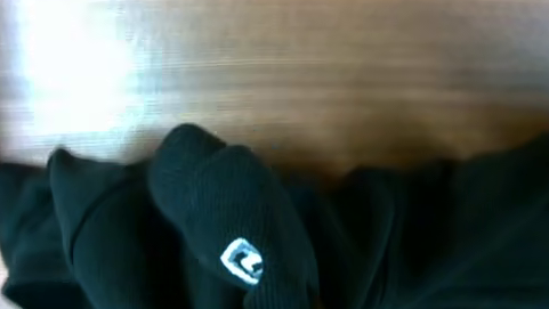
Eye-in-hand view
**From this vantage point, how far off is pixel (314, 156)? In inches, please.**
9.6 inches

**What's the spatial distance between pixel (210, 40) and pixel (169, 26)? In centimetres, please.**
2.6 centimetres

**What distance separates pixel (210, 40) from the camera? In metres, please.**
0.232 metres

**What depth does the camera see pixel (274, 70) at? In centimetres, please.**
23.4 centimetres

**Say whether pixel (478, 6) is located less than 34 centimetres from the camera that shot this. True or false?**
true

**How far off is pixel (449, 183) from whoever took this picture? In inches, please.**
9.1 inches

